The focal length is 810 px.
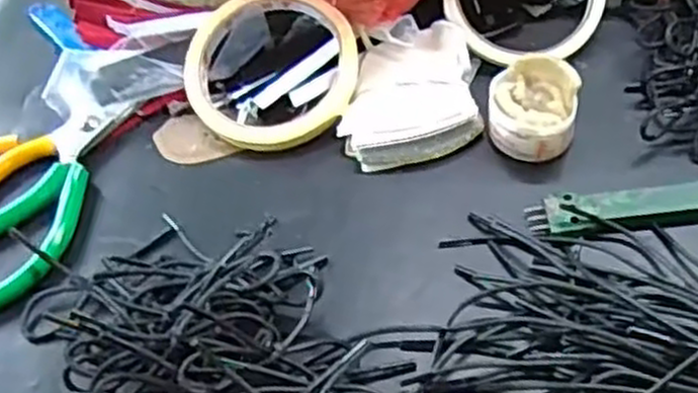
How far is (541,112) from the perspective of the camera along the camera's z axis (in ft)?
1.295

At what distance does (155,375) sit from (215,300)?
38mm

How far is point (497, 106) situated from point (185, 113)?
17.1 centimetres

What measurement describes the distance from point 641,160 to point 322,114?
0.558 ft

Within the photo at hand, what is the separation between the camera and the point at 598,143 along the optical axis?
1.384ft

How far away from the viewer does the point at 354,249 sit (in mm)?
392

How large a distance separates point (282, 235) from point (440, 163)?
3.61 inches

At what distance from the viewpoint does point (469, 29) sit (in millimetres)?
452

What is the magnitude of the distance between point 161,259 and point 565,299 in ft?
0.613

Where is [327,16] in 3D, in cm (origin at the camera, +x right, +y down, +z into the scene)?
(-1.2, -9.8, 44.3)

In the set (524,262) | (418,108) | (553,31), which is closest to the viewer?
(524,262)

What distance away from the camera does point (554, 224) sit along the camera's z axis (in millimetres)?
377

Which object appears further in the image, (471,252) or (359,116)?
(359,116)

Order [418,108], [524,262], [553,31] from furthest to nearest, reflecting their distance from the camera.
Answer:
[553,31] → [418,108] → [524,262]

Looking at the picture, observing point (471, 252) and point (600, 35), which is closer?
point (471, 252)

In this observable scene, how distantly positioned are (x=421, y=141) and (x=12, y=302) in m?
0.209

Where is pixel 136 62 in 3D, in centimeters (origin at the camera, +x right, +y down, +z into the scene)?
(-11.6, -7.4, 45.9)

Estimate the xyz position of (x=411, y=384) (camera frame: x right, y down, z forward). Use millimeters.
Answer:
(26, 78, 341)

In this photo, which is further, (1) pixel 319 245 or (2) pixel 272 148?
(2) pixel 272 148

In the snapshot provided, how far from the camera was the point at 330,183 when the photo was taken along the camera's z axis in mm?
420

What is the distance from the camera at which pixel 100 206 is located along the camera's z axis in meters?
0.427

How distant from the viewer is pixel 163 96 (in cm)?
46.3

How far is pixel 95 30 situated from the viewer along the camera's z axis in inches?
19.76
